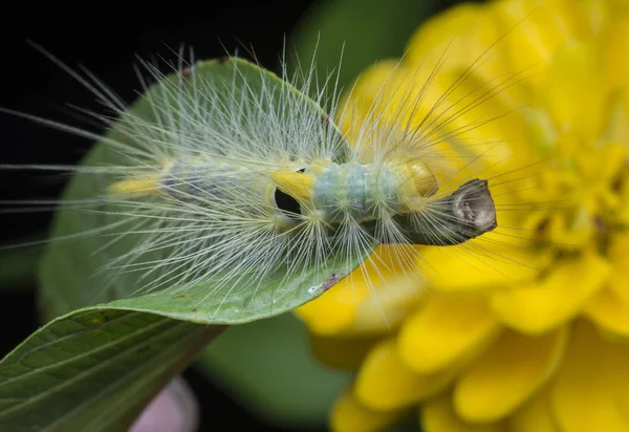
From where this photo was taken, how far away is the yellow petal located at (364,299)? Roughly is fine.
about 11 cm

